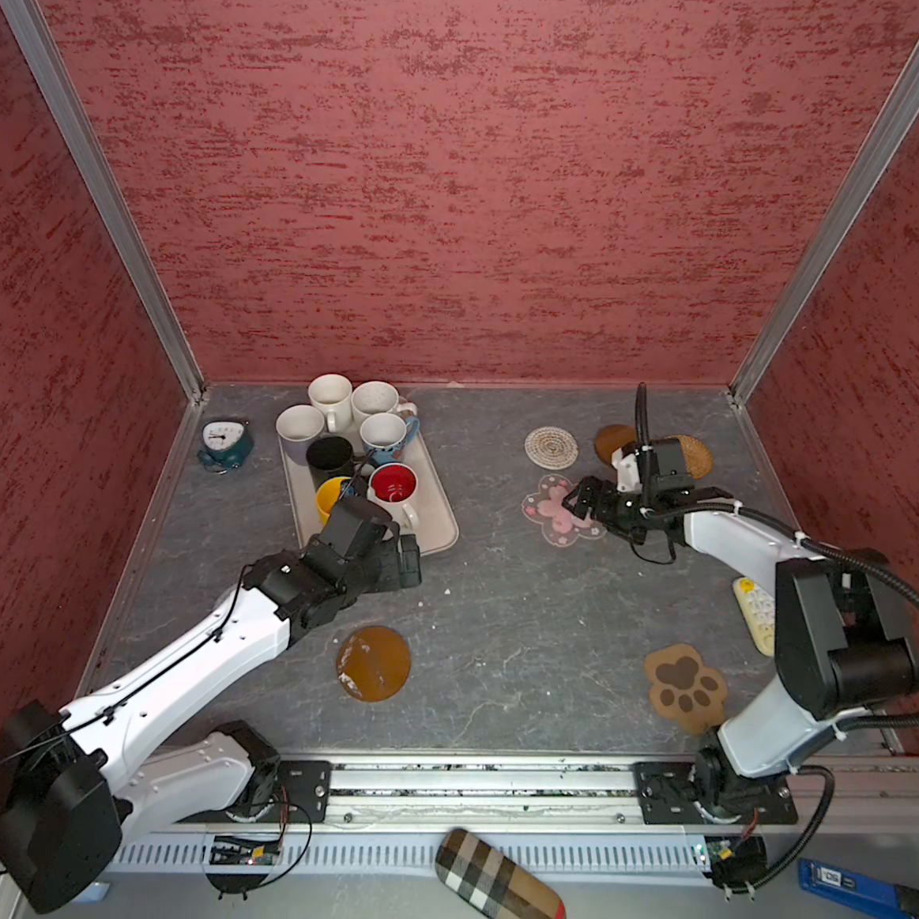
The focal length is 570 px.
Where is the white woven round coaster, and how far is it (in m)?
(552, 449), 1.129 m
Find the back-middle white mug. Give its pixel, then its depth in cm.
(332, 393), 112.4 cm
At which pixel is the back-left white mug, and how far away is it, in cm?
(298, 424), 107.8 cm
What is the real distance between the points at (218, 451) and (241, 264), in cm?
34.9
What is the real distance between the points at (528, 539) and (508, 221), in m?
0.55
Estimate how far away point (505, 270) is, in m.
1.04
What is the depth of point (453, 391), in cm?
123.9
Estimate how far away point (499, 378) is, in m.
1.26
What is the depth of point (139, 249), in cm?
100.8
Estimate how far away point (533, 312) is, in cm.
111.5
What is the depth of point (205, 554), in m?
0.99
